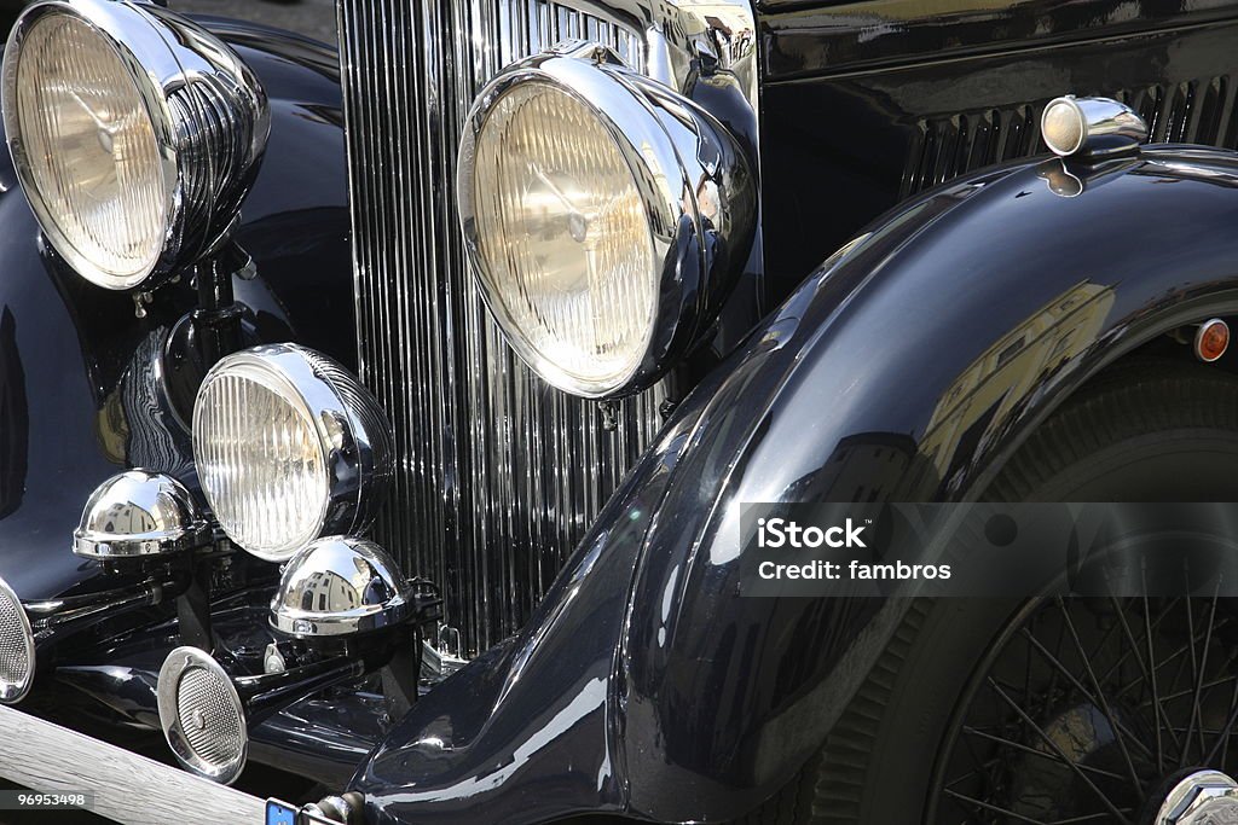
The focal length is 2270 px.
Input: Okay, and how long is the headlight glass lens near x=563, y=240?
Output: It's about 22 centimeters long.
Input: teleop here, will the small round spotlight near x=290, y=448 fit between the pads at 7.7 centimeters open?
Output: No.
